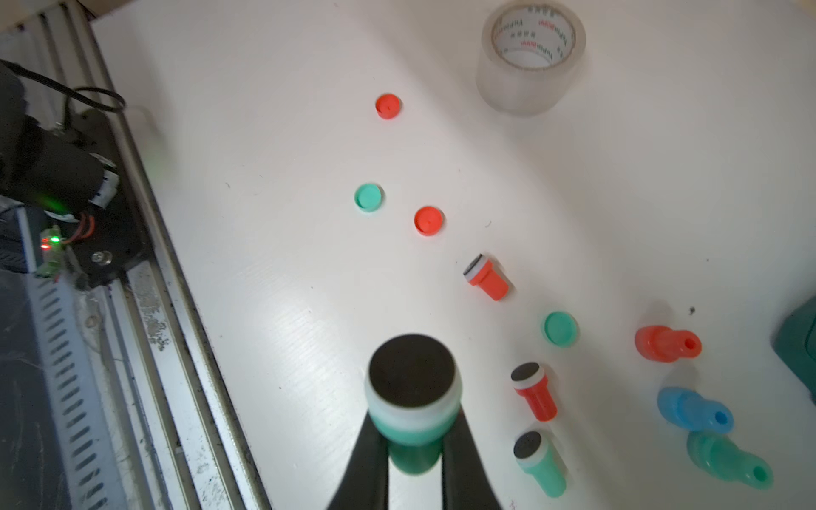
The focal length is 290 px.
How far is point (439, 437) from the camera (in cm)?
7.5
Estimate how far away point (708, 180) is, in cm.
27.2
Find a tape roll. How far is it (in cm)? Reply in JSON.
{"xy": [534, 36], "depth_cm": 30.9}
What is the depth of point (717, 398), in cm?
22.3
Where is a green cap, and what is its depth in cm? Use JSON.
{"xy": [559, 326], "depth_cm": 24.3}
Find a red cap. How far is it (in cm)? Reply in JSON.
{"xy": [389, 105], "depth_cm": 31.6}
